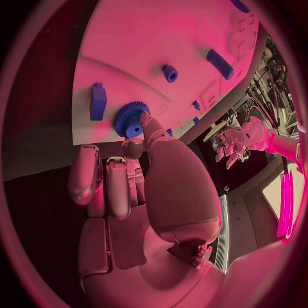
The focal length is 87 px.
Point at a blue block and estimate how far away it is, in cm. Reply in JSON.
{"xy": [98, 101], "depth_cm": 5.7}
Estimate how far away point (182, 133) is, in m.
0.344
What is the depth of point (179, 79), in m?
0.097
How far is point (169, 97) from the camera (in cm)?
11.9
